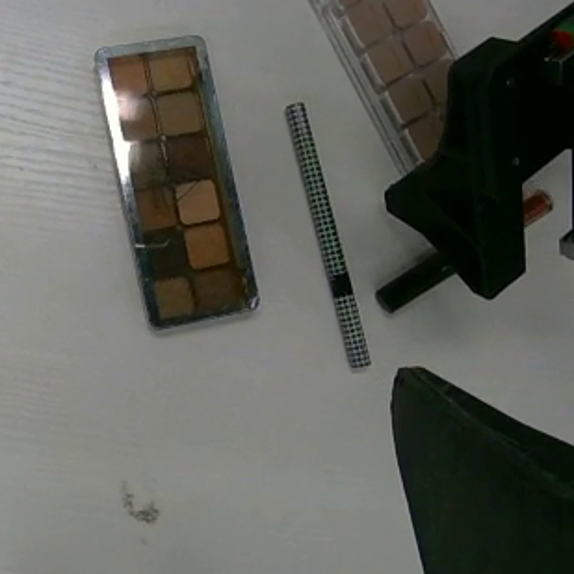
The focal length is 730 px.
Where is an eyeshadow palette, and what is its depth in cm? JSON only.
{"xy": [179, 199], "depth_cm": 33.1}
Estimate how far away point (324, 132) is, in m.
0.35
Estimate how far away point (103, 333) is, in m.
0.33
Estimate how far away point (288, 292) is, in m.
0.34
